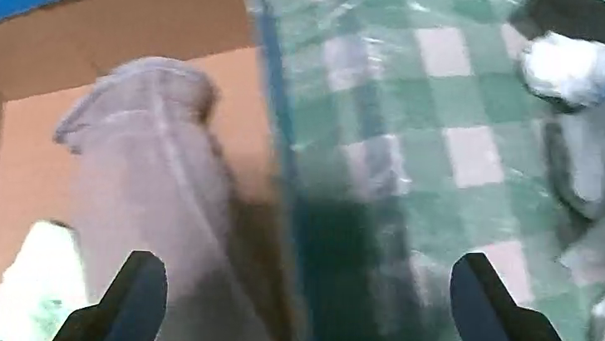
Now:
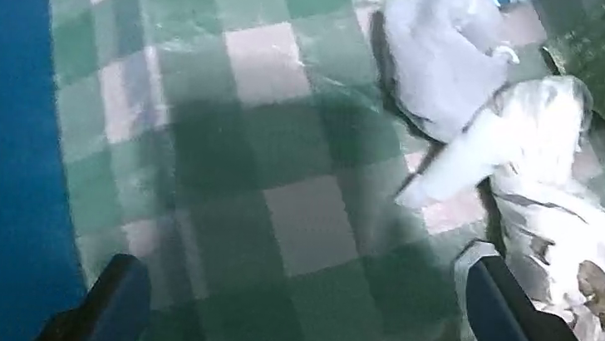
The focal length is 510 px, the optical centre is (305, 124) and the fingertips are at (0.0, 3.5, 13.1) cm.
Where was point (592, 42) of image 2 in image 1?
out of view
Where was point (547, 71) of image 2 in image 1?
out of view
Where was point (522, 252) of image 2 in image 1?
out of view
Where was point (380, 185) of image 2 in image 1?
[546, 249]
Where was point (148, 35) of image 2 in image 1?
[389, 125]
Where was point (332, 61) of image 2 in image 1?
[517, 158]
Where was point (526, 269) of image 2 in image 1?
out of view
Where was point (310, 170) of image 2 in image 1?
[502, 235]
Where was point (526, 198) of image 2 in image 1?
out of view
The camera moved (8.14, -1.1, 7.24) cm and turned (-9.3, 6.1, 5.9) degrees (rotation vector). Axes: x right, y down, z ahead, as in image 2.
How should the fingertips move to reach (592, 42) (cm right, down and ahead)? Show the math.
Same point in image 1: out of view, so can't triangulate
Depth ≈ 22.6 cm
Right of the camera ≈ 14.4 cm
Down from the camera ≈ -4.1 cm
From the fingertips = (right, down, depth) - fingertips = (14.4, -4.1, 22.6) - (0.0, 3.5, 13.1) = (14.4, -7.6, 9.5) cm
Would closing now pinch that exact spot? no
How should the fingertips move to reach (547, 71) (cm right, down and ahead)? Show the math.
Same point in image 1: out of view, so can't triangulate
Depth ≈ 22.3 cm
Right of the camera ≈ 11.5 cm
Down from the camera ≈ -2.5 cm
From the fingertips = (right, down, depth) - fingertips = (11.5, -2.5, 22.3) - (0.0, 3.5, 13.1) = (11.5, -6.0, 9.2) cm
Would closing now pinch that exact spot? no
